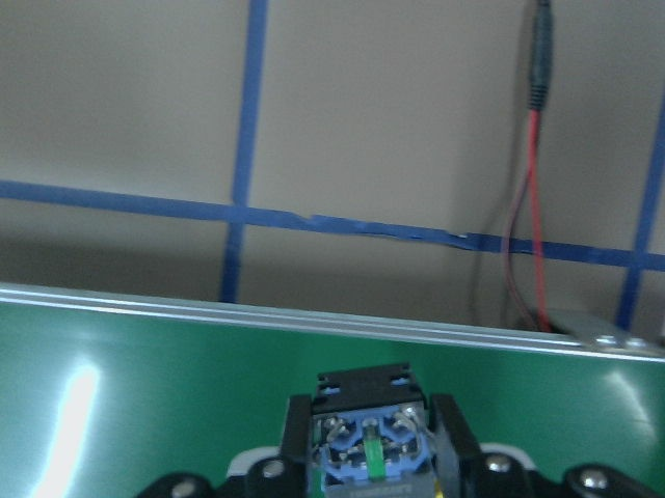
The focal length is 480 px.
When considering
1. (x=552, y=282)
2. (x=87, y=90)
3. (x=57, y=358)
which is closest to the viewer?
(x=57, y=358)

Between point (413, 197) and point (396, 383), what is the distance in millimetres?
141

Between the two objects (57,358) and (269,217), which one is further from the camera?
(269,217)

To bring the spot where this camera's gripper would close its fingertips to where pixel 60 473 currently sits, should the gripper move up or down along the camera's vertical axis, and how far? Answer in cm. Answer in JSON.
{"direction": "down", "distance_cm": 4.6}

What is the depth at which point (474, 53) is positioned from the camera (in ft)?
0.877

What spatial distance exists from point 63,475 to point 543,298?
269 millimetres

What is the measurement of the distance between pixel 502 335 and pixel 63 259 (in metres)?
0.242

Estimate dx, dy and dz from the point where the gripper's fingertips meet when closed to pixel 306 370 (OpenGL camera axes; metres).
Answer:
(-0.025, 0.003, -0.058)

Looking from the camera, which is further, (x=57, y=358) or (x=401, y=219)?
(x=401, y=219)

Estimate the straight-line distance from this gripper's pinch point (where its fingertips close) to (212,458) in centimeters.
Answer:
10.1

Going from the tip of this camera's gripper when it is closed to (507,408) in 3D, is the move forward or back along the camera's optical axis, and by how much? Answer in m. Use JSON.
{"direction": "forward", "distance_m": 0.064}

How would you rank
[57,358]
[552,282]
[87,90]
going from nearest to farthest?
[57,358]
[87,90]
[552,282]

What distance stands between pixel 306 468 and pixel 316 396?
1.43 inches

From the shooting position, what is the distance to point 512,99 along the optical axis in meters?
0.271

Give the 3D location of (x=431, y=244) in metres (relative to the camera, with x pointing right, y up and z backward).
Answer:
(0.057, 0.003, -0.282)

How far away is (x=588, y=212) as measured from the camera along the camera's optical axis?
282 millimetres

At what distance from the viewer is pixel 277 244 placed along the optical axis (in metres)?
0.279

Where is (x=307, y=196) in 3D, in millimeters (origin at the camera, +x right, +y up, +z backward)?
(-16, 30, -276)

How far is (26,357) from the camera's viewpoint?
0.213 meters

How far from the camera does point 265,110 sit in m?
0.269

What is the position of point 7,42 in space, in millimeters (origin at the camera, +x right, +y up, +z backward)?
(-178, 113, -260)

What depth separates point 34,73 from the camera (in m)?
0.263

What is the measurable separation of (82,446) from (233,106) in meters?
0.186

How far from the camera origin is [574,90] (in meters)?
0.272

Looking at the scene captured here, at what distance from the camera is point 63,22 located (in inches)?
10.22

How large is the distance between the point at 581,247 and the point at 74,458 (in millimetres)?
289
